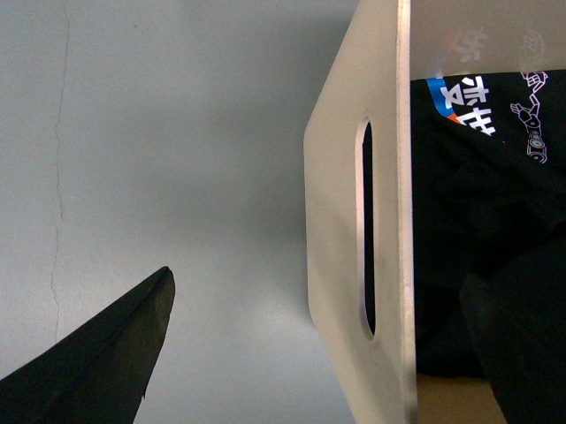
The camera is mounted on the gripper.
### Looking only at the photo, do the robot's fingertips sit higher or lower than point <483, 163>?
In the photo, the robot's fingertips appear lower than point <483, 163>.

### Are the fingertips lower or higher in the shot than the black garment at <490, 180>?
The fingertips are lower in the shot.

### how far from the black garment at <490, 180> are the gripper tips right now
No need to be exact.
The gap from the gripper tips to the black garment at <490, 180> is around 24 cm.

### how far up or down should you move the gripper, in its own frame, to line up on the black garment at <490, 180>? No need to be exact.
In the tool frame, the vertical correction needed to align with the black garment at <490, 180> is 4 cm down.

